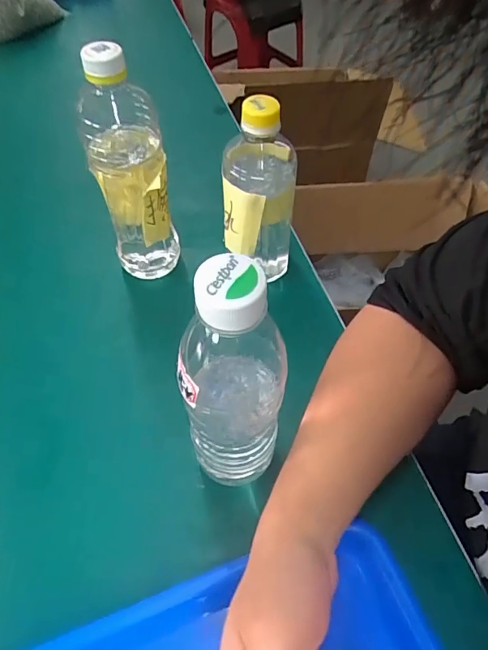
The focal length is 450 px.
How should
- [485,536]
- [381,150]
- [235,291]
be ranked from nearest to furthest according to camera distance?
[235,291] → [485,536] → [381,150]

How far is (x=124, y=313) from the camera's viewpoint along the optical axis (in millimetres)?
465

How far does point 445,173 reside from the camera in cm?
100.3

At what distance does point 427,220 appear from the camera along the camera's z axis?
1110 millimetres

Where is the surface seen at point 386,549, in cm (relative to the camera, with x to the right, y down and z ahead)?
(10.1, 15.9, 32.0)

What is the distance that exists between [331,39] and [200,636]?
2.155 m

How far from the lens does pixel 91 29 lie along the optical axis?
0.844 metres

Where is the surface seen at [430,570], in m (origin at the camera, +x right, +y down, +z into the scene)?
(0.139, 0.182, 0.335)

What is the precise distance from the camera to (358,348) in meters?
0.363

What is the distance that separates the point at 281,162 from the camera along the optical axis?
1.379ft

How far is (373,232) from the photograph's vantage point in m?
1.124

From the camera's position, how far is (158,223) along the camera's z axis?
0.434 metres

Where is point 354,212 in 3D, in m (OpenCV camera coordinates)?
(0.265, -0.269, 1.081)

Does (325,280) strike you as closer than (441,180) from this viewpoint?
No

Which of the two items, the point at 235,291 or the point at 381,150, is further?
the point at 381,150

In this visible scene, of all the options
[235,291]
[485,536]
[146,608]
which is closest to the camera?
[235,291]

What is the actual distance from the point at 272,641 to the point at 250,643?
0.010m

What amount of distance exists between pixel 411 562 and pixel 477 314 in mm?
192

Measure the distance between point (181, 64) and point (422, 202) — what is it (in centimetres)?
62.4

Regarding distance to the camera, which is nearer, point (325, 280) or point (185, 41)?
point (185, 41)

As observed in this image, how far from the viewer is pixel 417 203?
1.069 meters

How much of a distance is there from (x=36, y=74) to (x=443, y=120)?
849 millimetres

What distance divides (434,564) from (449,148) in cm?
89.3
